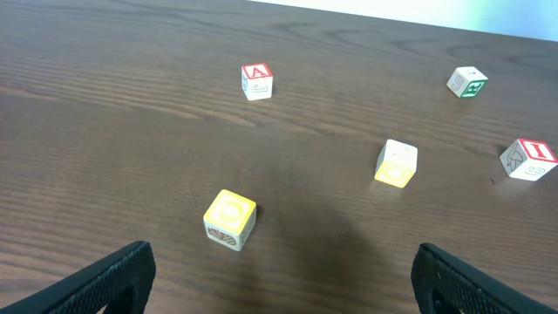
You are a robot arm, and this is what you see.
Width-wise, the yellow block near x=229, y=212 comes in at 29 millimeters.
